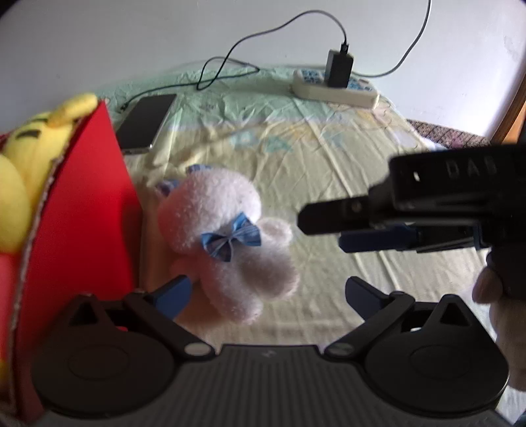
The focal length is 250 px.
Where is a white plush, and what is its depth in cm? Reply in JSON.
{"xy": [210, 197], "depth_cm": 16.2}
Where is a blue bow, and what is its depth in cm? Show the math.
Pixel: (218, 245)
Opposite edges: (207, 252), (256, 225)
Apparent span = √((256 − 207)² + (252 − 225)²) = 56 px
Real span ≈ 4.0 cm
Distance from the camera = focal length × real span ÷ apparent span = 250 × 4.0 ÷ 56 = 17.9 cm
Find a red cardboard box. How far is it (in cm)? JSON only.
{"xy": [83, 245], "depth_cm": 10.2}
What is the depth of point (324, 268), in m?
0.212
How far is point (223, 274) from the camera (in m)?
0.162
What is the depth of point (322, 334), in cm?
17.5
